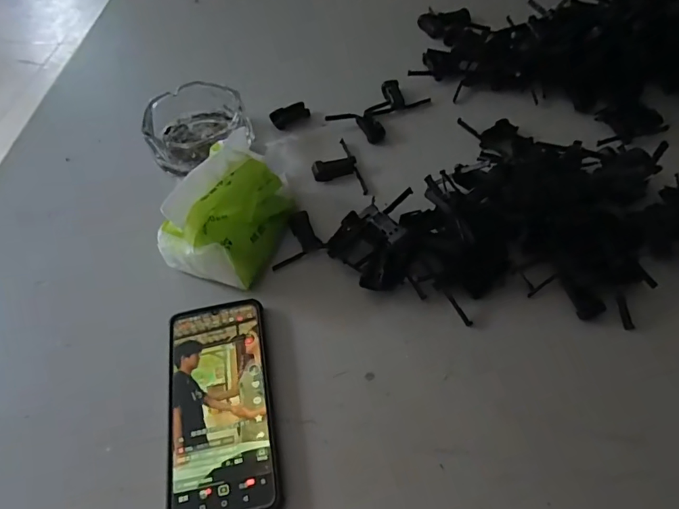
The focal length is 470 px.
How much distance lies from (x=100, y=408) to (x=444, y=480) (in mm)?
272

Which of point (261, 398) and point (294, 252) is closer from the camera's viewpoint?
point (261, 398)

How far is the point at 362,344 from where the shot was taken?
1.307 ft

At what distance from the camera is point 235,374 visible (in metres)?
0.374

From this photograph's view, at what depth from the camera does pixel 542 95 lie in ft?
1.918

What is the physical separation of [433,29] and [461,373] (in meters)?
0.511

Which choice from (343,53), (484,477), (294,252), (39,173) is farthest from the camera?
(343,53)

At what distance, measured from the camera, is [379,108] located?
0.574 m

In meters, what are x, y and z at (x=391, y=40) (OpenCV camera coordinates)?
(0.071, -0.296, 0.642)

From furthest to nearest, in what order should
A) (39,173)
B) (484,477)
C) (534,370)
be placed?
(39,173) → (534,370) → (484,477)

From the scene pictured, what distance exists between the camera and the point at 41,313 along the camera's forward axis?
1.397 feet

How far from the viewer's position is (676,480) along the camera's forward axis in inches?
12.93

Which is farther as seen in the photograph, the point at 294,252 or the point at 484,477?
the point at 294,252

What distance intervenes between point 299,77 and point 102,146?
0.845 ft

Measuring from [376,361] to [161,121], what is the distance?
0.382 m

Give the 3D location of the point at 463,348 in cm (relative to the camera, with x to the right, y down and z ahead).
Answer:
(10.4, 7.9, 39.0)

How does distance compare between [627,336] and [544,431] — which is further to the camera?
[627,336]

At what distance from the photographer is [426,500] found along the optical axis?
330mm

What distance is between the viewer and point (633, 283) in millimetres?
399

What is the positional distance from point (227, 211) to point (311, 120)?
0.224m

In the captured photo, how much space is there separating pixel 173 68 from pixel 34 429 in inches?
17.99

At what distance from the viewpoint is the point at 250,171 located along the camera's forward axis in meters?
0.427

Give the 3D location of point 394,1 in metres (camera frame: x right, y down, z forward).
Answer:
(0.084, -0.389, 0.716)
